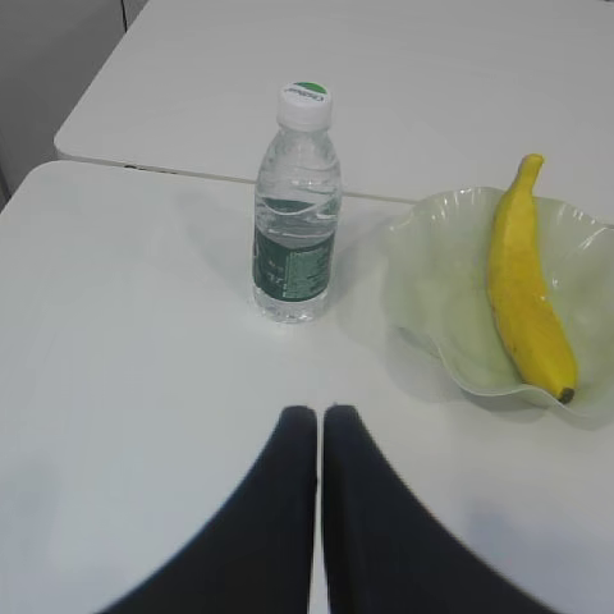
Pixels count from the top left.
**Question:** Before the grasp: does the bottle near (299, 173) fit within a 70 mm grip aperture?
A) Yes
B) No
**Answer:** A) Yes

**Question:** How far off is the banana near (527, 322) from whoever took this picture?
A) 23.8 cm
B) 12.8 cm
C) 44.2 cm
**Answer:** C) 44.2 cm

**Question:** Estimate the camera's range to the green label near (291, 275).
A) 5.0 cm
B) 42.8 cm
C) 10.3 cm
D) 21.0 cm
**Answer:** B) 42.8 cm

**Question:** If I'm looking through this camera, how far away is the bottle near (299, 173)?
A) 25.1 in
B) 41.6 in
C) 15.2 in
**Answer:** C) 15.2 in

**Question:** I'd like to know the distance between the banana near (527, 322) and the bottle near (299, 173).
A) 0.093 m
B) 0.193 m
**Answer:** B) 0.193 m

